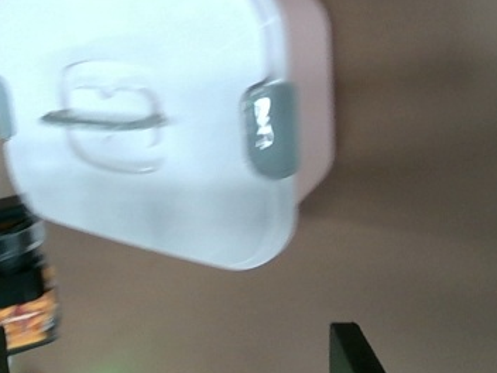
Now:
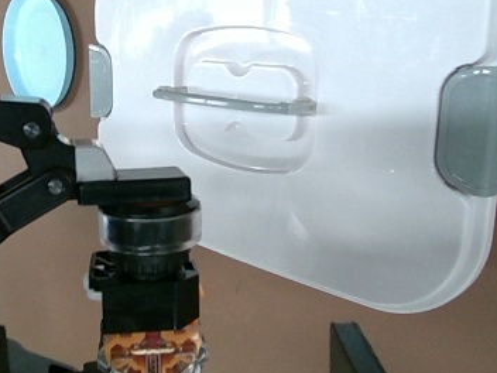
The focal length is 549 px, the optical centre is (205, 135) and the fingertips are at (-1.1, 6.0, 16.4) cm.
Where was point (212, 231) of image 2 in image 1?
[105, 223]
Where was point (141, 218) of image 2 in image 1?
[0, 235]
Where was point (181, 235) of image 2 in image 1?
[26, 241]
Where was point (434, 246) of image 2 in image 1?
[254, 219]
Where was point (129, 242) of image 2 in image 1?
out of view
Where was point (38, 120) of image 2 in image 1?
out of view
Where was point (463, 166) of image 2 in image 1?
[262, 159]
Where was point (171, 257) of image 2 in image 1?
[23, 256]
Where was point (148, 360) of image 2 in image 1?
[20, 323]
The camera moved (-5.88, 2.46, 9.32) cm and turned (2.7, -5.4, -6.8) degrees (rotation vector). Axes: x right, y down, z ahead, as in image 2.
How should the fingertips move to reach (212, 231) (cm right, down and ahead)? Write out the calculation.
Same point in image 1: (105, 223)
Lens distortion: small
With the camera's turn undone = (105, 223) rotated by (-2.7, 5.4, 6.8) degrees = (146, 239)
Parallax in x = 146 - 212 = -66 px
Pixels from centre = 146 - 205 = -59 px
Depth = (focal length * move right - pixels from centre * move ahead) / parallax = (549 * (-5.88) - (-59) * 9.32) / (-66) = (-3228.12 - (-549.88)) / (-66) = -2678.24 / (-66) = 40.6 cm
Right of the camera = (x - centre x) * depth / focal length = (212 - 205) * 40.6 / 549 = 0.5 cm
Down from the camera = (y - centre y) * depth / focal length = (231 - 135) * 40.6 / 549 = 7.1 cm
From the fingertips = (right, down, depth) - fingertips = (0.5, 7.1, 40.6) - (-1.1, 6.0, 16.4) = (1.6, 1.1, 24.2) cm
Between the fingers? no
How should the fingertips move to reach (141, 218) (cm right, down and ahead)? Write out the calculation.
Same point in image 1: (0, 235)
Lens distortion: small
With the camera's turn undone = (0, 235) rotated by (-2.7, 5.4, 6.8) degrees = (44, 237)
Parallax in x = 44 - 141 = -97 px
Pixels from centre = 44 - 205 = -161 px
Depth = (focal length * move right - pixels from centre * move ahead) / parallax = (549 * (-5.88) - (-161) * 9.32) / (-97) = (-3228.12 - (-1500.52)) / (-97) = -1727.6 / (-97) = 17.8 cm
Right of the camera = (x - centre x) * depth / focal length = (141 - 205) * 17.8 / 549 = -2.1 cm
Down from the camera = (y - centre y) * depth / focal length = (218 - 135) * 17.8 / 549 = 2.7 cm
From the fingertips = (right, down, depth) - fingertips = (-2.1, 2.7, 17.8) - (-1.1, 6.0, 16.4) = (-1.0, -3.3, 1.4) cm
Between the fingers? no
